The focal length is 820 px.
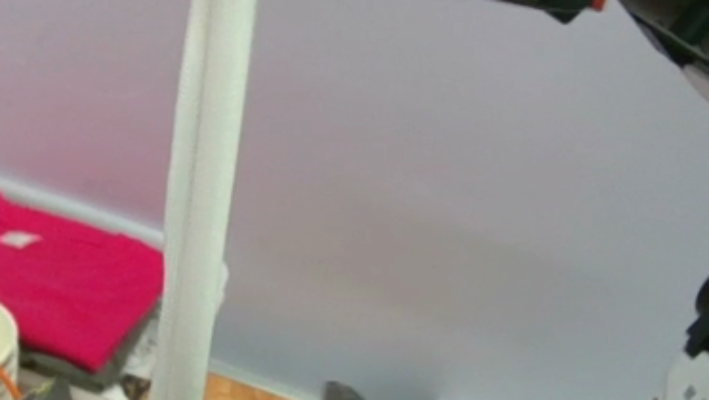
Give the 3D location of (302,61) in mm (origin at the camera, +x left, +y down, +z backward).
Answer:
(50, -120, -748)

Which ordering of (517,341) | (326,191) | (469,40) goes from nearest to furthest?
1. (469,40)
2. (326,191)
3. (517,341)

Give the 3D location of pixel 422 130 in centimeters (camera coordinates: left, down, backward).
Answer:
(-5.6, -6.0, -76.8)

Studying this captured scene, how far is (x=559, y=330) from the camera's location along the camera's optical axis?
0.856m

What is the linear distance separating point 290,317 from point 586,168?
322 millimetres

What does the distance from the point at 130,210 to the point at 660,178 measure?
0.499 meters

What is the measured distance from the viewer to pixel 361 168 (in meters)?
0.791

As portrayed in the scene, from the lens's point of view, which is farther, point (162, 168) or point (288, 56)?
point (162, 168)

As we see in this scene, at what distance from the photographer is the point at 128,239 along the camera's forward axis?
81.8 centimetres

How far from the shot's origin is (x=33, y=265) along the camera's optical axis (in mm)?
719

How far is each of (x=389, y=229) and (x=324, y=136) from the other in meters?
0.114

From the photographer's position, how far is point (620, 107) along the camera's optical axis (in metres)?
0.746

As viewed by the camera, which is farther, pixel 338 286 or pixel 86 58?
pixel 338 286

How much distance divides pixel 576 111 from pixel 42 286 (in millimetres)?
480

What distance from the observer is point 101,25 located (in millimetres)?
758

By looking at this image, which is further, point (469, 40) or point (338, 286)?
point (338, 286)

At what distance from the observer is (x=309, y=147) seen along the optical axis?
78.5 centimetres

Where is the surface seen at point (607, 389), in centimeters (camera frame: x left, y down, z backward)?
(-25.4, 19.6, -88.4)

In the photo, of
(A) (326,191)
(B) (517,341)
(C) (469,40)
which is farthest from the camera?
(B) (517,341)

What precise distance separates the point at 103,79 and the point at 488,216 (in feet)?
1.268

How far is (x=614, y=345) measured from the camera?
85.8 cm

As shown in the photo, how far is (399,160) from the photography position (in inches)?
30.90

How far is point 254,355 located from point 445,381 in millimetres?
208
